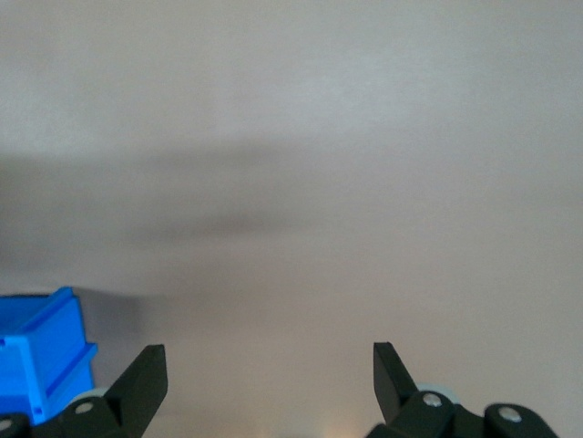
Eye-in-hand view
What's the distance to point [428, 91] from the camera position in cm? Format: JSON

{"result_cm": 53.8}

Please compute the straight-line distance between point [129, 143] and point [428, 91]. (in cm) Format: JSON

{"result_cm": 47.5}

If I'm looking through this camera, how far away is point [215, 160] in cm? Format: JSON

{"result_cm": 56.7}

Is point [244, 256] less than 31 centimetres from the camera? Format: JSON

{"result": false}

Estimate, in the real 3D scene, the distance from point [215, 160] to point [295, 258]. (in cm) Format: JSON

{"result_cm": 21.2}

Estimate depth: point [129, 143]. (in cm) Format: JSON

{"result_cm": 56.0}

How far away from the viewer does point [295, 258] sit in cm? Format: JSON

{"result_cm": 61.1}

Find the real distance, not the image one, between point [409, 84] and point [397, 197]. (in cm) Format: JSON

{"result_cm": 17.6}

